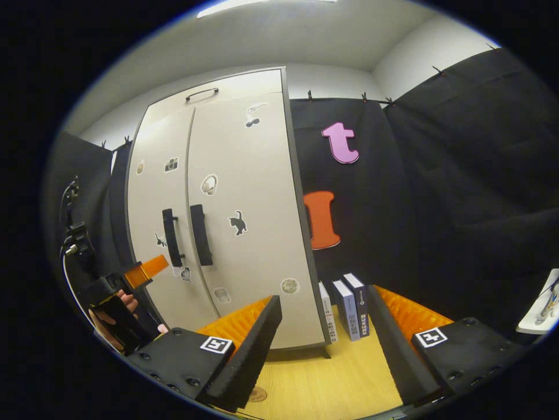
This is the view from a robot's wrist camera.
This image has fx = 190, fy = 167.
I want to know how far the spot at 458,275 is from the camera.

0.550 m

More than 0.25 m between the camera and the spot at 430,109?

yep

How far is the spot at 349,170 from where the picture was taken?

0.864 m

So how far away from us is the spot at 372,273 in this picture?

0.828 m

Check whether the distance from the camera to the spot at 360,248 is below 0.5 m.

nope

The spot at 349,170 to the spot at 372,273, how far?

0.625 m

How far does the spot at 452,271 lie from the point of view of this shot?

0.592 m

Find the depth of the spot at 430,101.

0.577 m

